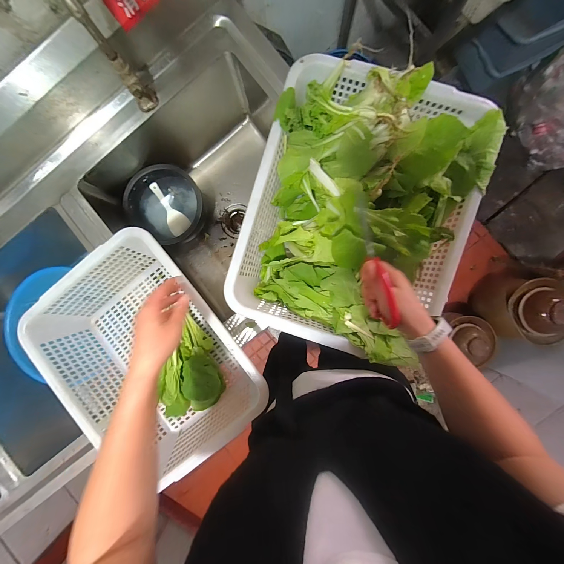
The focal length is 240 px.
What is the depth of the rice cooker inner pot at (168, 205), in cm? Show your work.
Edge pixels: (163, 164), (163, 246)
True span ≈ 25.6 cm
Apparent span = 246 - 164 = 82 px
Depth = focal length · true span / apparent span = 240 · 25.6 / 82 = 74.9 cm
